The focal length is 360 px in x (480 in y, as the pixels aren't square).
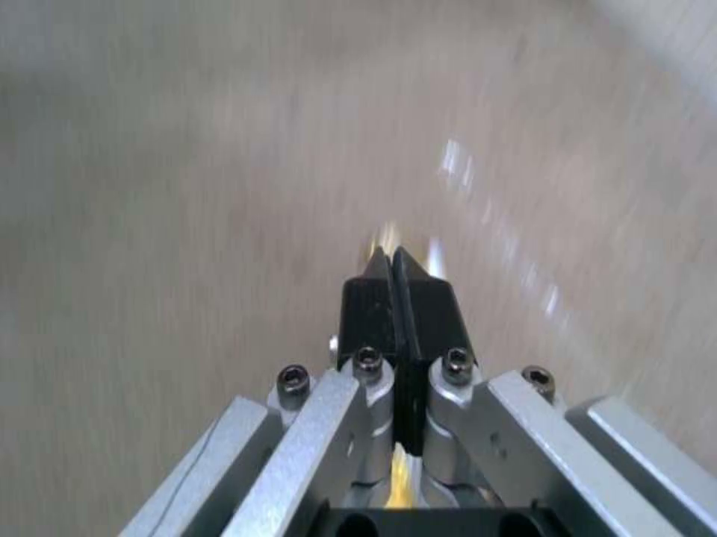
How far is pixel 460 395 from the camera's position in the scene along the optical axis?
0.090 m

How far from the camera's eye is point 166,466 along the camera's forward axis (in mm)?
211

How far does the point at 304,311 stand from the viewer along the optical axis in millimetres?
251

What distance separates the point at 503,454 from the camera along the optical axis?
7.8cm

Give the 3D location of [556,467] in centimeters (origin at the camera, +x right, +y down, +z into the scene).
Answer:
(3.6, 2.6, 6.5)

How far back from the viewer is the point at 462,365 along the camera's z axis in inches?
3.64

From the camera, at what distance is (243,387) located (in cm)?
22.6

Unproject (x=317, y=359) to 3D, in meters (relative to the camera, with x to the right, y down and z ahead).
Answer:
(-0.027, 0.043, 0.239)

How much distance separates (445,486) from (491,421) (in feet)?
0.102

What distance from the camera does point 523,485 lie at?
7.4cm

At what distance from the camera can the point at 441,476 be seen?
10.1 centimetres

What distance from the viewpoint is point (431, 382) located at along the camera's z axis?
0.305 ft

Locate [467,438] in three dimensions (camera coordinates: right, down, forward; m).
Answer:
(0.027, 0.031, 0.089)
